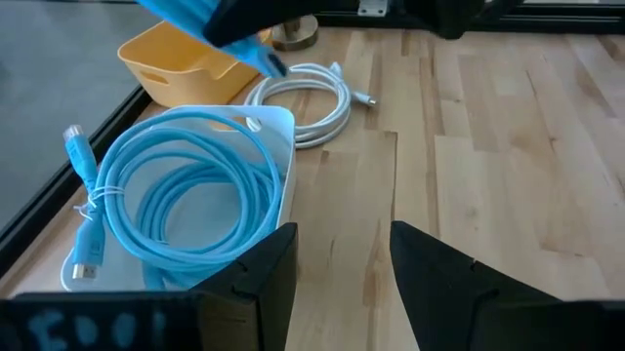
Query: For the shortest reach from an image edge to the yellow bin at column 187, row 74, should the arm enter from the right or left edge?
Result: Left.
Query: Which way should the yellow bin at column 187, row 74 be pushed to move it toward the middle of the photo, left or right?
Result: Right.
